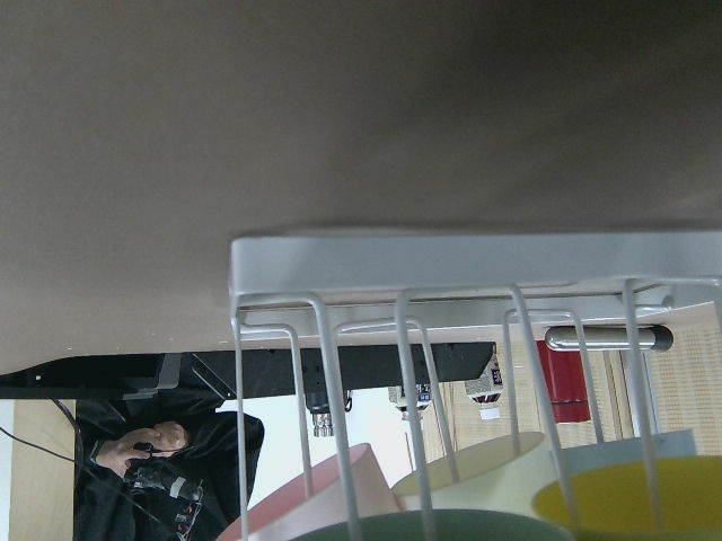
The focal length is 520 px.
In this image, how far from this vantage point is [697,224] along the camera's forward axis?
0.160 metres

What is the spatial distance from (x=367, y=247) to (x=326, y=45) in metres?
0.078

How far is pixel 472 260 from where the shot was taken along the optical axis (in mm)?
143

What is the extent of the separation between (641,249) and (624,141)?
75 millimetres

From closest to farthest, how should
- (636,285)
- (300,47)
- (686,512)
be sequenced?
(300,47) → (686,512) → (636,285)

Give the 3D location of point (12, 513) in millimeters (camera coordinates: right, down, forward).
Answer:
(-577, 397, 861)

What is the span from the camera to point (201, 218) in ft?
0.383

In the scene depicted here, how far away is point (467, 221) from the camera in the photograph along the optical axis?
13.7 cm

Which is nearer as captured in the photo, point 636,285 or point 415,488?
point 415,488

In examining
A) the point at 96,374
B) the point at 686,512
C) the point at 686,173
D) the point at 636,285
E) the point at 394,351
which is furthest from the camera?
the point at 394,351

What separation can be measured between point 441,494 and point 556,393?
24.78 inches

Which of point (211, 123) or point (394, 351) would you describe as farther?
point (394, 351)

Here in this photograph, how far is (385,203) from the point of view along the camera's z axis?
0.117 m

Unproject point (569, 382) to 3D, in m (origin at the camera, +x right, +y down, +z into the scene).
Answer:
(0.307, 0.161, 0.777)

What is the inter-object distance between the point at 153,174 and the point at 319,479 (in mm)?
191

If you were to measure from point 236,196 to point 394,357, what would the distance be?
0.513 meters

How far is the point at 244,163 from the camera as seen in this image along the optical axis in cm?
9.1

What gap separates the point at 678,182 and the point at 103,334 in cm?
29.3

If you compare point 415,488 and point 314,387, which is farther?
point 314,387

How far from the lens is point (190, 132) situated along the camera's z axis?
3.08 inches

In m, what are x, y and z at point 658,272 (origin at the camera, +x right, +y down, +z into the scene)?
(0.088, 0.000, 0.156)

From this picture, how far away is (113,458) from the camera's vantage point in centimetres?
129.3

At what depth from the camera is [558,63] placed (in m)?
0.068
